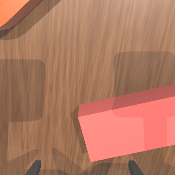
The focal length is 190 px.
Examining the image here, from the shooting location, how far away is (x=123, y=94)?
0.142 m

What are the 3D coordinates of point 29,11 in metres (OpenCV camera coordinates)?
(-0.037, -0.049, 0.122)

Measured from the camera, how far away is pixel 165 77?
0.452ft

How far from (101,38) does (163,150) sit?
0.110 m

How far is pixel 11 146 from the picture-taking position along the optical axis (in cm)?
15.7

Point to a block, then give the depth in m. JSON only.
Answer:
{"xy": [149, 119], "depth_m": 0.127}

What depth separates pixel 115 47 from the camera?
0.130m

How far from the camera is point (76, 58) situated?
13.3cm

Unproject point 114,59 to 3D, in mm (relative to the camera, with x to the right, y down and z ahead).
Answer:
(20, -20, 133)

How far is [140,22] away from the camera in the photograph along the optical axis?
0.124m

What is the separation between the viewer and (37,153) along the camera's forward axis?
0.525ft

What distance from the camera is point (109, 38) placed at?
0.128 m
